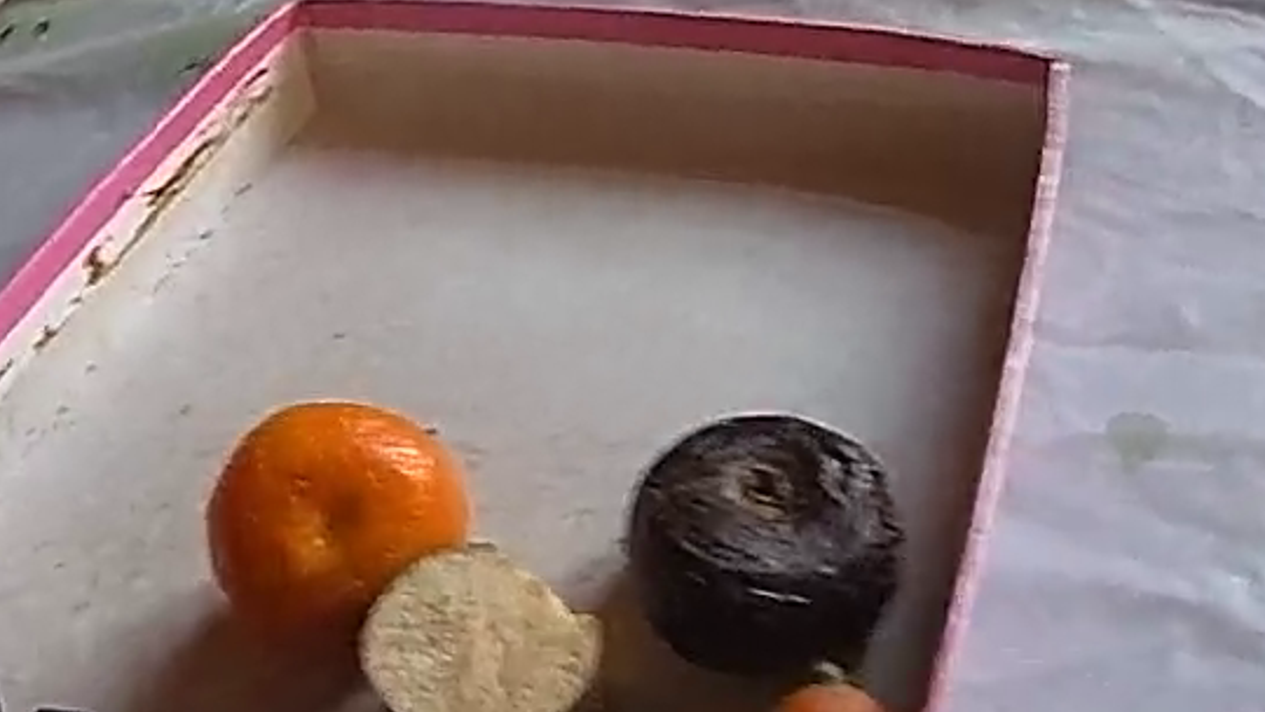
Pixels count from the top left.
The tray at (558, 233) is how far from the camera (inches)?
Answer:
12.0 in.
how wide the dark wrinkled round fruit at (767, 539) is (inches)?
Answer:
I'd estimate 1.6 in.
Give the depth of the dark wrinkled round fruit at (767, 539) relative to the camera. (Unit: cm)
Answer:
The camera is 20.6 cm from the dark wrinkled round fruit at (767, 539).
